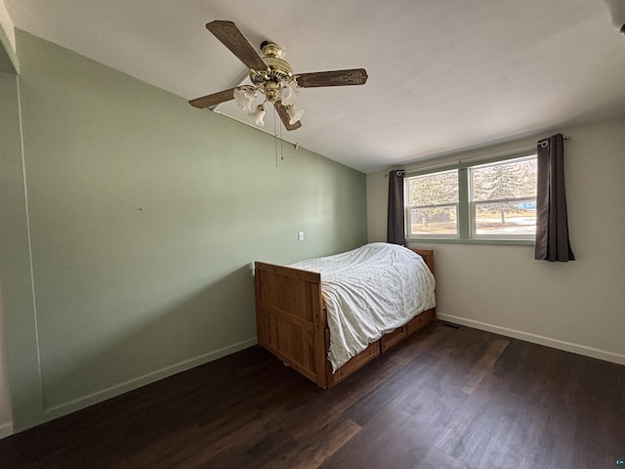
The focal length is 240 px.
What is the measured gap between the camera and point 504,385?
186cm

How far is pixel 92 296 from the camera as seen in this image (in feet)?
5.82

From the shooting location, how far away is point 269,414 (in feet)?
5.32

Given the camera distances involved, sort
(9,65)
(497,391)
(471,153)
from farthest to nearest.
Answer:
1. (471,153)
2. (497,391)
3. (9,65)

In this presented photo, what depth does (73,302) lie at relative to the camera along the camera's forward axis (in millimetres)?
1707

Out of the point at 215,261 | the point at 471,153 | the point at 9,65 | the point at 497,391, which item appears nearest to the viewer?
the point at 9,65

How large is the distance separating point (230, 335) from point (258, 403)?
881mm

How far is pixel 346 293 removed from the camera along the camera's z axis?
78.8 inches

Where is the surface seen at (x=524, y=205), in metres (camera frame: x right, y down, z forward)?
(2.34, -0.32, 2.59)

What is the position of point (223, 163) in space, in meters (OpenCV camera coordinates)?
(-0.93, -0.74, 2.45)

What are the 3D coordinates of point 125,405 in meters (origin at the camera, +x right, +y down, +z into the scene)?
(-1.40, 1.28, 1.76)

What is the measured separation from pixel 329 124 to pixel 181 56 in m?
1.40

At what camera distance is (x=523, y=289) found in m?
2.57

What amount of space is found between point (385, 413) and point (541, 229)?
2.37m

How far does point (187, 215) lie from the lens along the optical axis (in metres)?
2.21

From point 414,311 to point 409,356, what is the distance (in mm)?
533

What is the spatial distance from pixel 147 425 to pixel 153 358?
565 mm

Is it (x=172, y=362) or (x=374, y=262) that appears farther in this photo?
(x=374, y=262)

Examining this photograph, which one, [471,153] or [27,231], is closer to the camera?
[27,231]

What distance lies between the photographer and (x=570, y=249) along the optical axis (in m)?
2.29

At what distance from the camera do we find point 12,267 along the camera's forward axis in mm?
1504

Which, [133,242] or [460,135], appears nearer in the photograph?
[133,242]

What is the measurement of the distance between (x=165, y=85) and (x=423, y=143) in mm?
2692
